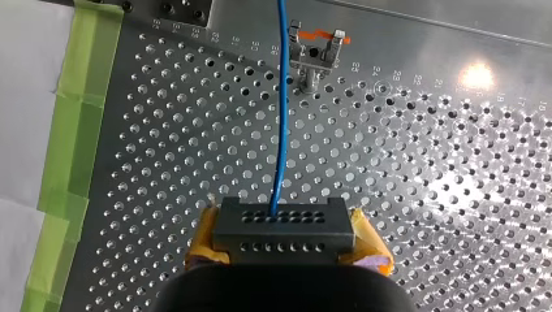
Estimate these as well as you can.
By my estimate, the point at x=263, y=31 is 38.3 cm from the camera.
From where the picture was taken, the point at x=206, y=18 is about 37.9 cm away.
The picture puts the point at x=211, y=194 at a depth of 39.3 cm.
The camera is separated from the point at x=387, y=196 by 38.4 cm.
